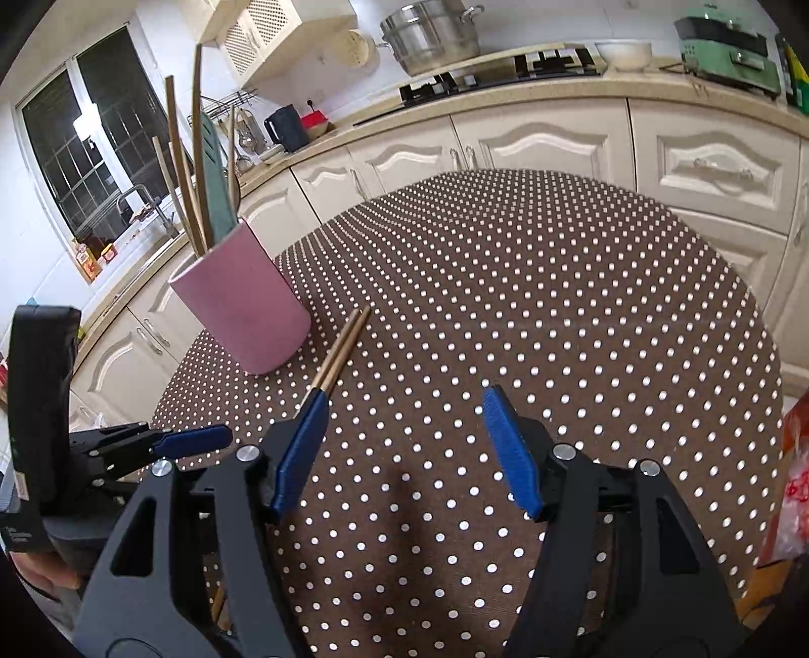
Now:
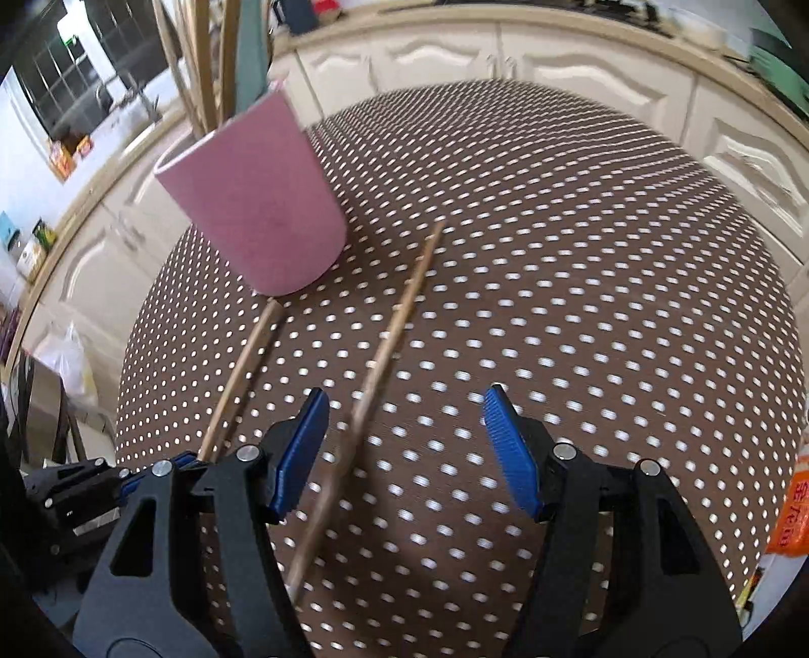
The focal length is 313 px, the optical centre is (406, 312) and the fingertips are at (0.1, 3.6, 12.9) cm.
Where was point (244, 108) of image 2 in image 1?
[221, 239]
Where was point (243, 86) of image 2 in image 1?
[216, 225]
